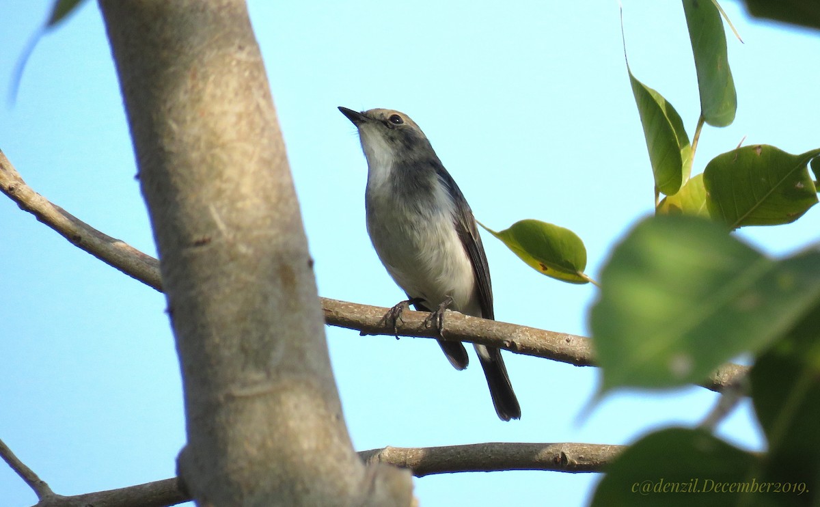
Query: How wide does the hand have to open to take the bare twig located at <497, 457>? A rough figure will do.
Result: 10 mm
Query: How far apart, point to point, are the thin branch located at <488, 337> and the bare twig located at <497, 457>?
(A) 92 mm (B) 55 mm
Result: B
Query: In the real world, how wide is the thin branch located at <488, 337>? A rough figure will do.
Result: 10 mm
